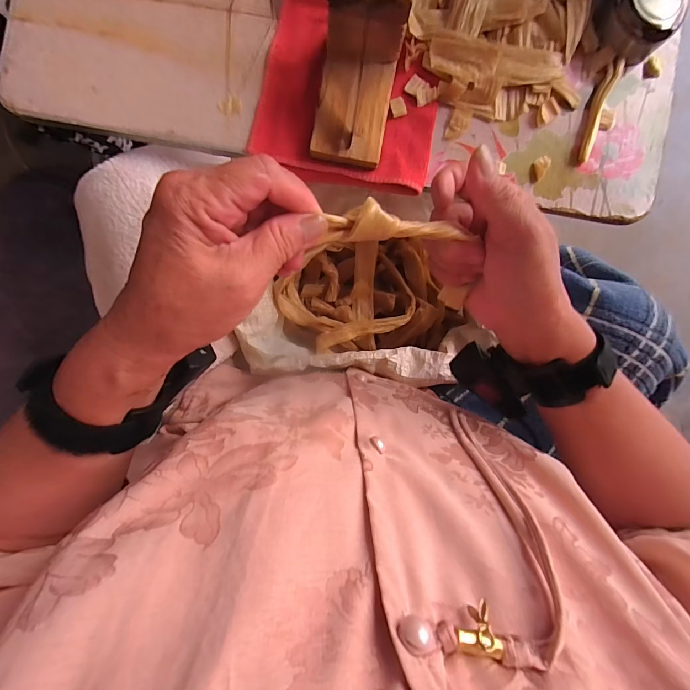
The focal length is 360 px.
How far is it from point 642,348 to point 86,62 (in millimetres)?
564

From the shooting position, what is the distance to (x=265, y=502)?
0.557 ft

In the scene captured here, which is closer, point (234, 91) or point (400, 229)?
point (400, 229)

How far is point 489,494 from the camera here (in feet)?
0.686

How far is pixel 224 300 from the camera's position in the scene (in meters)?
0.168

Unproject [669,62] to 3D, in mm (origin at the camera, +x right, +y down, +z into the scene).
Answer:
(303, -265, 321)

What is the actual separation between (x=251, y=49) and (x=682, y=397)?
111.0 cm

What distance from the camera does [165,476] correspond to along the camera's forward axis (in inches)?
7.21

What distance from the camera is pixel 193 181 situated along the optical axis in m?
0.154

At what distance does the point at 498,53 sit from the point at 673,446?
334 mm

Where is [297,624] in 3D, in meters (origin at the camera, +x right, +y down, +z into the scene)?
(-0.017, 0.099, 0.138)

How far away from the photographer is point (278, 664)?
0.128 metres

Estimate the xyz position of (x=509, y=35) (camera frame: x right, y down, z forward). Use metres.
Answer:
(0.146, -0.276, 0.304)

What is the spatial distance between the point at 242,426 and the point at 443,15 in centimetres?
37.5

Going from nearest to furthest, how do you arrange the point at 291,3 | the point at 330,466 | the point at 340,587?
the point at 340,587
the point at 330,466
the point at 291,3

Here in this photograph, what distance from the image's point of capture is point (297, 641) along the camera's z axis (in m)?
0.134

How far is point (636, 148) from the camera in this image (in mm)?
327

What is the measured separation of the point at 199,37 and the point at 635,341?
1.588 ft

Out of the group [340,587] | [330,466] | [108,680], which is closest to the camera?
[108,680]

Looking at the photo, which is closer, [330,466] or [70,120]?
[330,466]

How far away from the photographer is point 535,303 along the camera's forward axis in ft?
0.723

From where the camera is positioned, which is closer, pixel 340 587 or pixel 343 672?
pixel 343 672

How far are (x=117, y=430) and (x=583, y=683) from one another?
23.8 centimetres
